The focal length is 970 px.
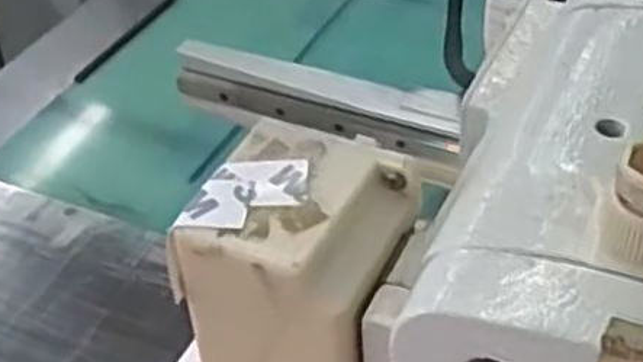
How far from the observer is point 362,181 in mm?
228

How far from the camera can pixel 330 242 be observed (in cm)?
21.5

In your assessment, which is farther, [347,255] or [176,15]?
[176,15]

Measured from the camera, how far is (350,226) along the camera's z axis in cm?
22.0

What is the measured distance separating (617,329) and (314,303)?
0.07 metres

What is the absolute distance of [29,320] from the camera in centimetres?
52.4

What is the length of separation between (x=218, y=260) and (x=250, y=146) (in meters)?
0.03

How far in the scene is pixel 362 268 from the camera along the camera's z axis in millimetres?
218

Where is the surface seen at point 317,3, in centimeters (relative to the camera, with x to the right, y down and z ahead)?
(-0.3, -13.8, 75.0)

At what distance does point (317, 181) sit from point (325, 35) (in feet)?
1.71

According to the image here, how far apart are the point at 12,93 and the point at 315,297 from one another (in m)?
0.59

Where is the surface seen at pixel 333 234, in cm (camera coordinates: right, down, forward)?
(0.3, 1.2, 21.6)

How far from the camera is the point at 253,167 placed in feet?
0.75

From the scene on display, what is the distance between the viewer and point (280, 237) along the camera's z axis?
21.5 cm

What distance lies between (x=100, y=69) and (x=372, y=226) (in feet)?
1.75

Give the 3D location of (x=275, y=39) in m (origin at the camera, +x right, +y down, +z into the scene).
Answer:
(-0.035, -0.106, 0.726)

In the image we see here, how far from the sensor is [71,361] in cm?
50.7

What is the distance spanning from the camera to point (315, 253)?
0.21 m

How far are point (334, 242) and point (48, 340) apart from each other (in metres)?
0.34
